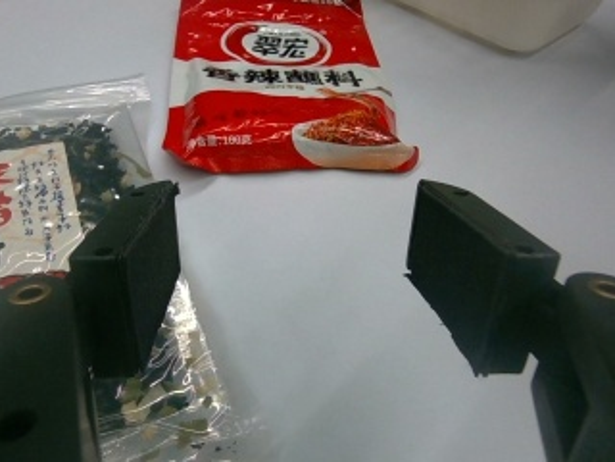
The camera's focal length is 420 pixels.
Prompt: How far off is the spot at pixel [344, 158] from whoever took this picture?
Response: I'd estimate 246 mm.

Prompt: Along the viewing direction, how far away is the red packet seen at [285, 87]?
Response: Roughly 278 mm.

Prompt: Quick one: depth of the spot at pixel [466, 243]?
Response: Roughly 91 mm from the viewpoint.

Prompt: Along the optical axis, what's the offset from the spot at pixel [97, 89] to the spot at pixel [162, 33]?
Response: Something like 66 mm.

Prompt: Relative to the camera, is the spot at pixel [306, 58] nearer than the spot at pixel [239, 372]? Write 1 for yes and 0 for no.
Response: 0

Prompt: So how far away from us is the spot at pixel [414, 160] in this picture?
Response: Estimated at 255 mm.

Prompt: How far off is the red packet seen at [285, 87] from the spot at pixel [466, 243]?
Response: It's about 216 mm.

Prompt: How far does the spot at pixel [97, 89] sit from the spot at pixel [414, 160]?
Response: About 208 mm, straight-line.

